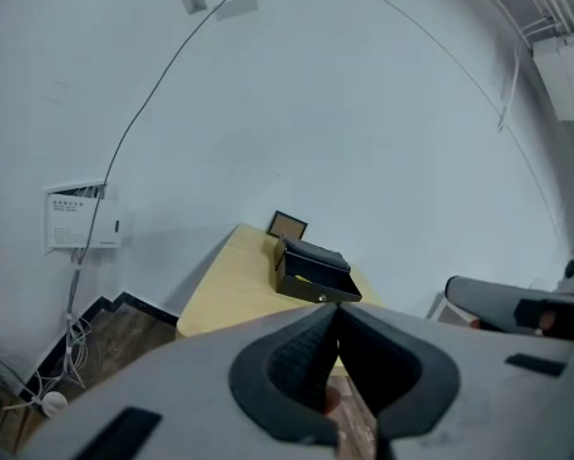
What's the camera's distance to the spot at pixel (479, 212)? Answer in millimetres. 884 millimetres
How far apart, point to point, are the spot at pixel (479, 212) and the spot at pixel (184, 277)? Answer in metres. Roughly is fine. 1.84 metres
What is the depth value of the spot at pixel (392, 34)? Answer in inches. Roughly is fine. 22 inches
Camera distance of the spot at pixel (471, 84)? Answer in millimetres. 615 millimetres
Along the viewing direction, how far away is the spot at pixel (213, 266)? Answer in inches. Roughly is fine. 19 inches
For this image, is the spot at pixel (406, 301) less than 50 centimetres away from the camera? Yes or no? no
